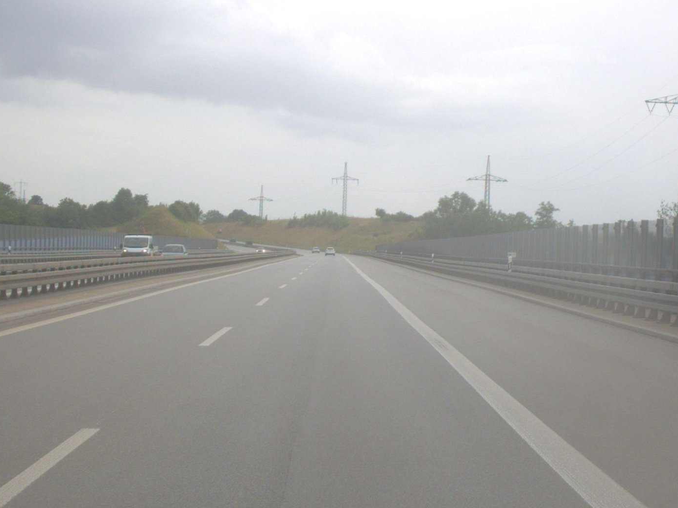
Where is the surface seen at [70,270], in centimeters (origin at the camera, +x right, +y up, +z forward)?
(-685, -42, 4289)

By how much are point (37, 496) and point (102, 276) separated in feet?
136

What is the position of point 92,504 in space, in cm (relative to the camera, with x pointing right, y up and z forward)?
(-141, -142, 961)

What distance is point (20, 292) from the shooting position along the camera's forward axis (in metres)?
38.0

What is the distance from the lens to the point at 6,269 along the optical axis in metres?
36.6

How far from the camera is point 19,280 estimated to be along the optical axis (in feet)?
119

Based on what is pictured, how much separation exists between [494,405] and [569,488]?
5.18 metres

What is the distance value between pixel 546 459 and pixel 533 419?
8.54 ft

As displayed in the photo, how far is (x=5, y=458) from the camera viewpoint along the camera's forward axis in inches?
459

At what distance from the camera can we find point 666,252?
41.9 m

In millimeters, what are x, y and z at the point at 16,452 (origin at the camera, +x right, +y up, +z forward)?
(-2288, -1405, 11936)

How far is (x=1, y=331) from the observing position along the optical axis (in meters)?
27.7

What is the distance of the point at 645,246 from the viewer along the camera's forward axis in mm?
43759

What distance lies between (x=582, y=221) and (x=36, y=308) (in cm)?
2566

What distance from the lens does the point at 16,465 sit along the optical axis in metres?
11.4

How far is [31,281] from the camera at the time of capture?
123 feet
